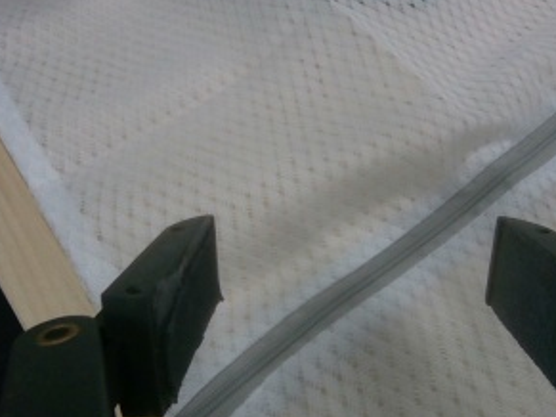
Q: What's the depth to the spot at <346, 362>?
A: 13.4 centimeters.
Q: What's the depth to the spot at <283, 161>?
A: 16.9 centimeters.
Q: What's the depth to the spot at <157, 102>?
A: 18.8 centimeters.
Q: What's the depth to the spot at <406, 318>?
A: 13.8 centimeters.
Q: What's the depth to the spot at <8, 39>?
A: 21.2 centimeters.
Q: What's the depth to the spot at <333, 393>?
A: 13.0 centimeters.
